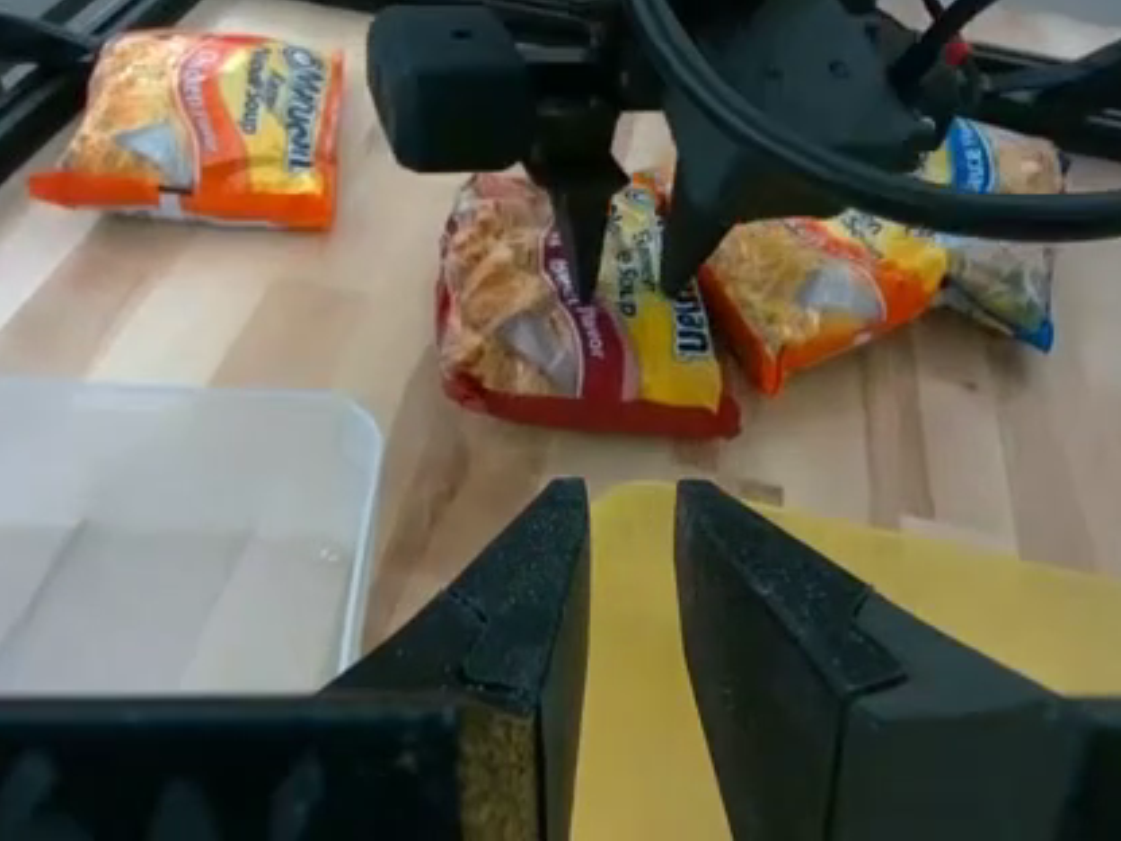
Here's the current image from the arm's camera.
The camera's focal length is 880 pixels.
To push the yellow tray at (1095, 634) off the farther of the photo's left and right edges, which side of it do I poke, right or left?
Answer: Right
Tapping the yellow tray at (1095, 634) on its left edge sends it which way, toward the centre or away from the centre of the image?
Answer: Away from the centre
